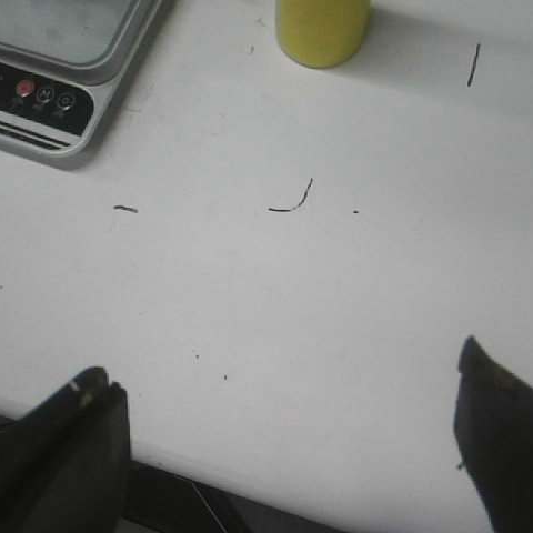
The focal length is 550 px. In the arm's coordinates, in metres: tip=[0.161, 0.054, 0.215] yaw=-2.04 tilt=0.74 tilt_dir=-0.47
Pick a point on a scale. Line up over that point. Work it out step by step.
Scale: at (26, 74)
Spot straight below the gripper: (293, 447)
Offset right in the image ≈ -0.167 m
Offset up in the image ≈ 0.232 m
Image right, in the arm's axes = (cos(yaw), sin(yaw)) = (cos(-2.04), sin(-2.04)) = (-0.452, -0.892)
Image up, in the arm's axes = (-sin(yaw), cos(yaw)) = (0.892, -0.452)
Move = offset right × image right + offset up × image up = -0.167 × (-0.452, -0.892) + 0.232 × (0.892, -0.452) = (0.282, 0.044) m
Target = tip + move = (0.161, 0.054) + (0.282, 0.044) = (0.443, 0.098) m
Distance to move = √(0.282² + 0.044²) = 0.285 m
Lined up before moving (within 0.02 m)? 0.285 ≥ 0.02, so no
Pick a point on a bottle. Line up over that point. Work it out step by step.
Bottle: at (319, 32)
Spot straight below the gripper: (293, 447)
Offset right in the image ≈ 0.025 m
Offset up in the image ≈ 0.257 m
Image right, in the arm's axes = (cos(yaw), sin(yaw)) = (cos(-2.04), sin(-2.04)) = (-0.452, -0.892)
Image up, in the arm's axes = (-sin(yaw), cos(yaw)) = (0.892, -0.452)
Move = offset right × image right + offset up × image up = 0.025 × (-0.452, -0.892) + 0.257 × (0.892, -0.452) = (0.218, -0.138) m
Target = tip + move = (0.161, 0.054) + (0.218, -0.138) = (0.379, -0.084) m
Distance to move = √(0.218² + (-0.138)²) = 0.258 m
Lined up before moving (within 0.02 m)? 0.258 ≥ 0.02, so no
